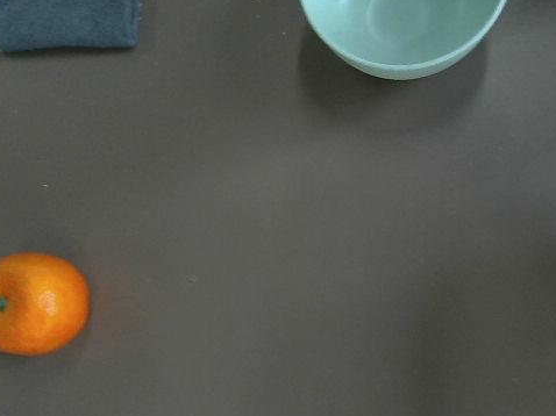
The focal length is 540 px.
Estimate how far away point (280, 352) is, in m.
0.379
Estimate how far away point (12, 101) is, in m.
0.431
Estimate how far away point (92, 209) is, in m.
0.411
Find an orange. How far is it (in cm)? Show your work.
Location: (30, 299)
Edges: (30, 253), (30, 354)
Apparent span = 354 - 253 = 101 px
Actual span ≈ 6.9 cm
Depth = focal length * actual span / apparent span = 540 * 6.9 / 101 = 36.9 cm
